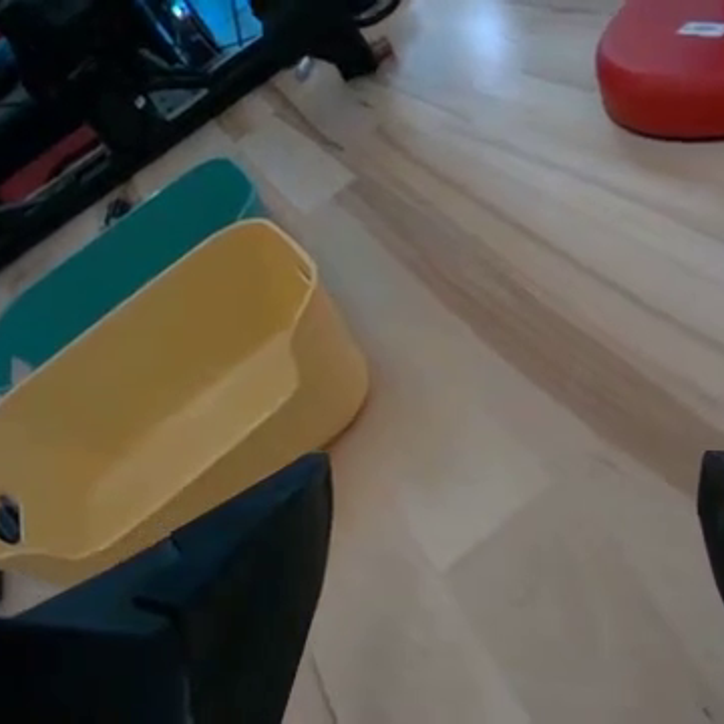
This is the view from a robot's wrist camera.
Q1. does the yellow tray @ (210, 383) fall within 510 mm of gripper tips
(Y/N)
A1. Y

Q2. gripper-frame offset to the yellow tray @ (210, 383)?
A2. 122 mm left, 61 mm down and 190 mm forward

